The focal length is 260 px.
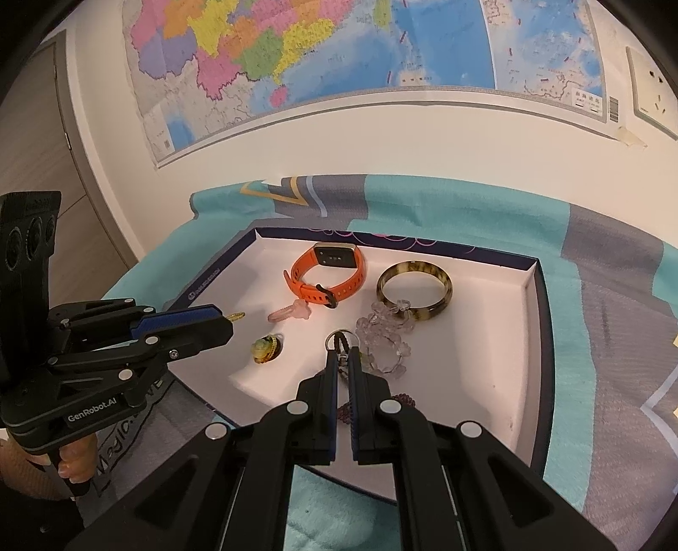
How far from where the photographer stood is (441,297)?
195mm

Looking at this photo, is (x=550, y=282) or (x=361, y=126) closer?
(x=550, y=282)

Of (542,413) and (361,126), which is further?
(361,126)

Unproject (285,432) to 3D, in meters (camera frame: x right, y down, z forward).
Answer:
(-0.016, 0.041, 0.067)

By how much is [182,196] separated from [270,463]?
0.718m

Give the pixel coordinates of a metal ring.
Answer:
(339,339)

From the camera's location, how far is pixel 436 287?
0.205m

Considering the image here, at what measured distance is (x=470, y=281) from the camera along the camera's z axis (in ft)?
0.652

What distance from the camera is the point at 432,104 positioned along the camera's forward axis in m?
0.215

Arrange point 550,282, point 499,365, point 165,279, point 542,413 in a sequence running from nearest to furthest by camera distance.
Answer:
point 542,413 → point 499,365 → point 550,282 → point 165,279

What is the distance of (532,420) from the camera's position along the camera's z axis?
0.336 ft

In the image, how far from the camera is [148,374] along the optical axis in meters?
0.089

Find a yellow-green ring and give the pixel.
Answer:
(265,349)

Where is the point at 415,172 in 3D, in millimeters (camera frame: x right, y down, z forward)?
(91, -147, 282)

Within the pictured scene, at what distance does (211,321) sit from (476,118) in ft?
0.994

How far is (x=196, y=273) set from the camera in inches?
12.10

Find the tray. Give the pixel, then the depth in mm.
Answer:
[526,339], 150 mm

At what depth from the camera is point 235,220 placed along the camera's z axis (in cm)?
41.9

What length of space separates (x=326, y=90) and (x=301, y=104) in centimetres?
4.4

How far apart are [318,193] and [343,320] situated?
8.72 inches
